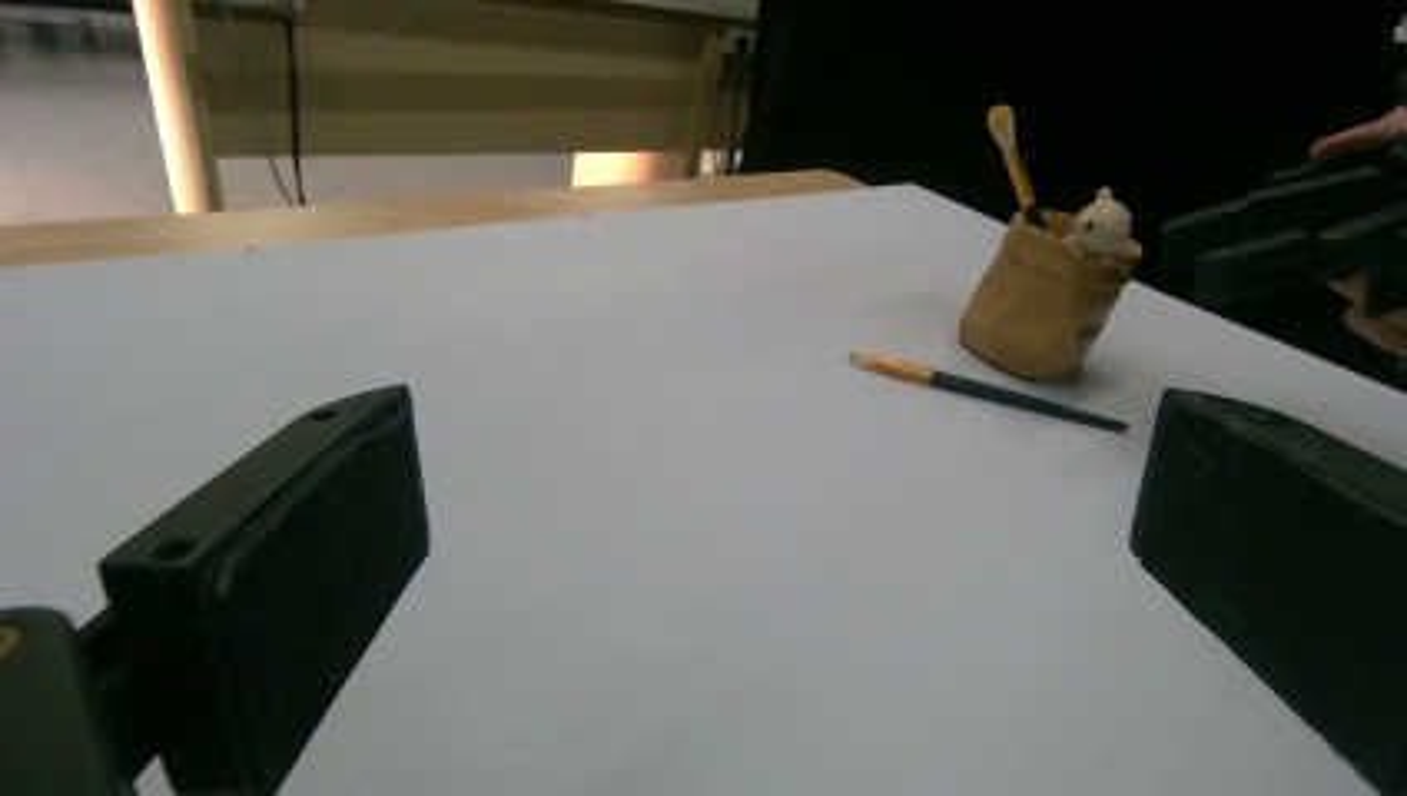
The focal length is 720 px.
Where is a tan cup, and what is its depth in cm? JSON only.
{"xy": [1043, 300], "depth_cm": 38.4}
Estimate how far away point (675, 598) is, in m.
0.225
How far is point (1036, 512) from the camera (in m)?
0.302
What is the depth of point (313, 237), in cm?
41.3
